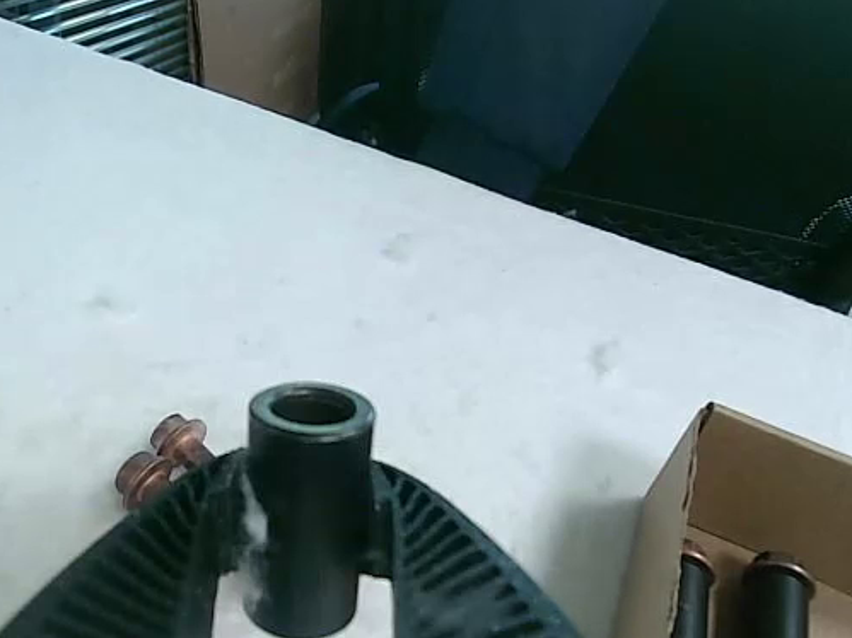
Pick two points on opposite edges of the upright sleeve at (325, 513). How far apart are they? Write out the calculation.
Real size ≈ 2.1 cm
Opposite edges: (243, 504), (372, 519)
Size in the image = √((372 − 243)² + (519 − 504)²) = 130 px
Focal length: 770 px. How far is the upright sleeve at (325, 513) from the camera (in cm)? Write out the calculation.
Distance from the camera = focal length × real size / size in the image = 770 × 2.1 / 130 = 12.4 cm
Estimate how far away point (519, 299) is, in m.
0.38
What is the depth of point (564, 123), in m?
0.47
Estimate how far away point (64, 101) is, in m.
0.47
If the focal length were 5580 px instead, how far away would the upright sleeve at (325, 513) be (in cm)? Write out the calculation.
Distance from the camera = focal length × real size / size in the image = 5580 × 2.1 / 130 = 90.1 cm
